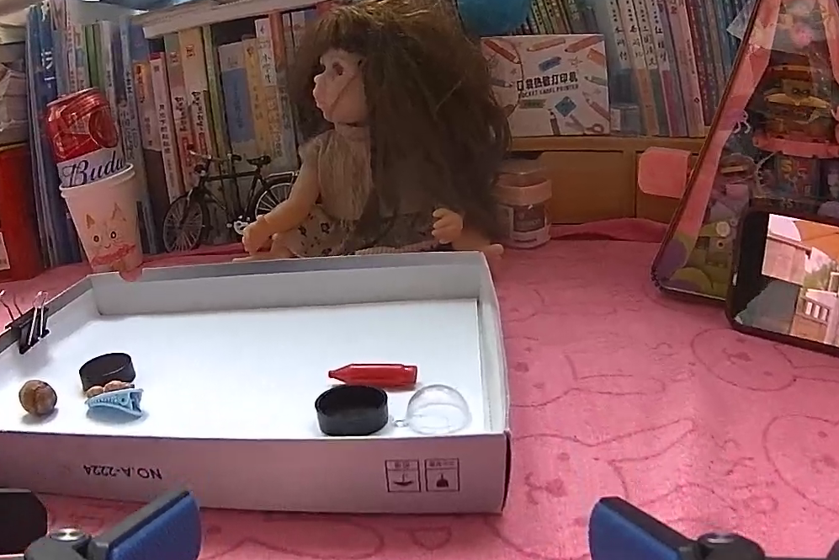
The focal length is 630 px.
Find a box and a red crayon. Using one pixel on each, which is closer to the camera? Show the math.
Box: at (550, 82), depth ≈ 52.8 cm
Red crayon: at (387, 375), depth ≈ 31.9 cm
Comparison: 31.9 < 52.8
Closer to the camera: red crayon
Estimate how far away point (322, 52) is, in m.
0.466
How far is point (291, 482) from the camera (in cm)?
22.5
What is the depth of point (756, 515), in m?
0.206
